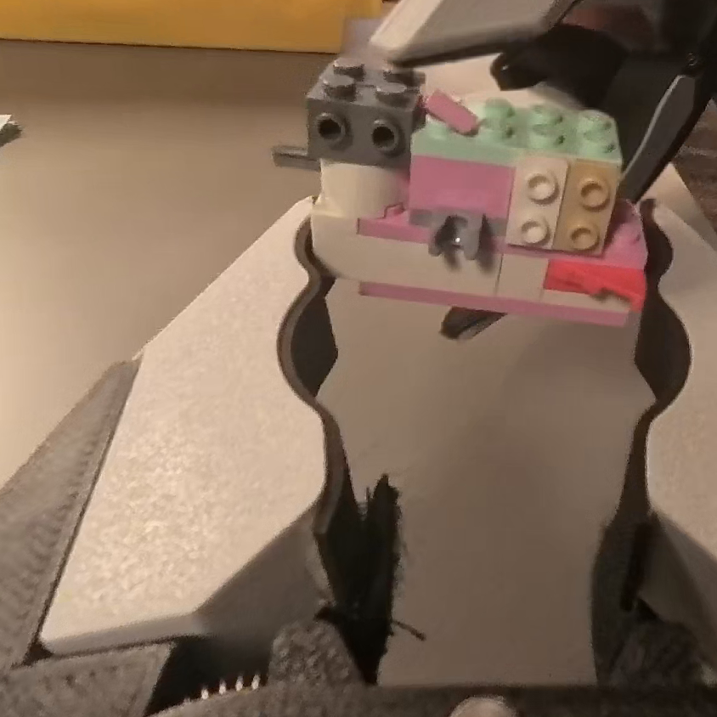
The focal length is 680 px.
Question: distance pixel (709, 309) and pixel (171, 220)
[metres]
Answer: 0.233 metres

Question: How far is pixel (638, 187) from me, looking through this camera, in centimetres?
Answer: 17.3 centimetres

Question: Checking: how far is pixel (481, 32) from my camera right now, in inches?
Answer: 3.8 inches

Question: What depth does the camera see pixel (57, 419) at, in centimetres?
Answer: 21.5 centimetres

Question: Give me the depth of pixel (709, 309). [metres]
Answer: 0.092 metres

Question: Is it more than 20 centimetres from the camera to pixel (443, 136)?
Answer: nope

